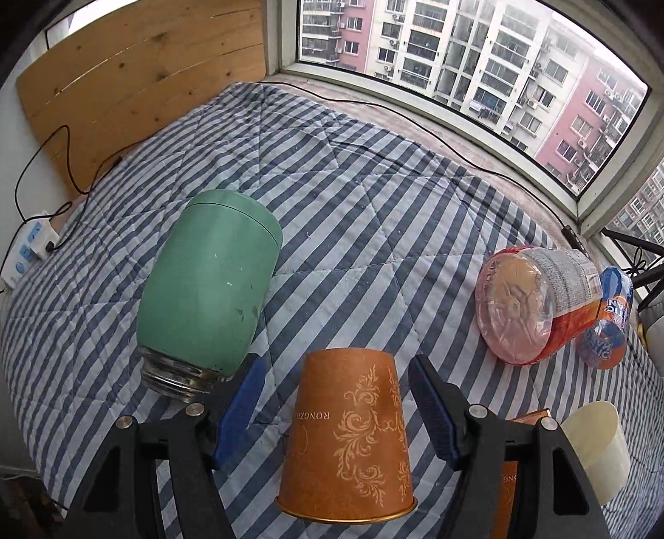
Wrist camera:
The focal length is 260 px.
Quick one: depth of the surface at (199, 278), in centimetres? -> ~12.1 cm
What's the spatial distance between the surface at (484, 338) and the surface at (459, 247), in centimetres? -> ~8.7 cm
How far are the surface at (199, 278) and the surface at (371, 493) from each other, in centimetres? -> ~12.6 cm
